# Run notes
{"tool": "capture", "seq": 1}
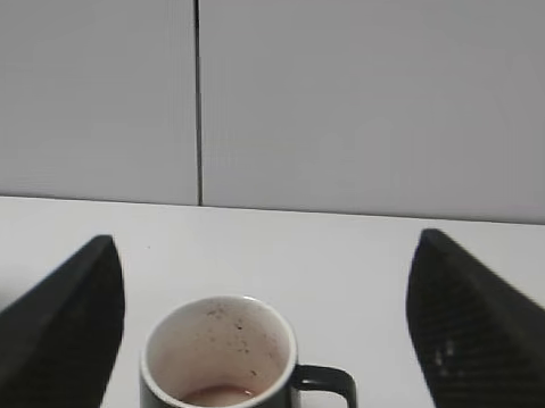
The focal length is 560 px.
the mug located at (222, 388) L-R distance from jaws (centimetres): left 2.7
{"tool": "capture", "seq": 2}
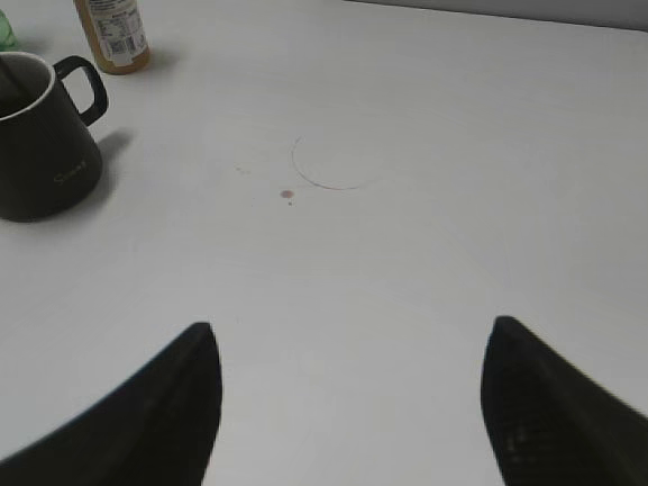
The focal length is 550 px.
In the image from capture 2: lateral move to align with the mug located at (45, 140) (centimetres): left 20.1
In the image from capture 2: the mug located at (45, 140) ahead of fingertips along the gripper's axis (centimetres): 27.1
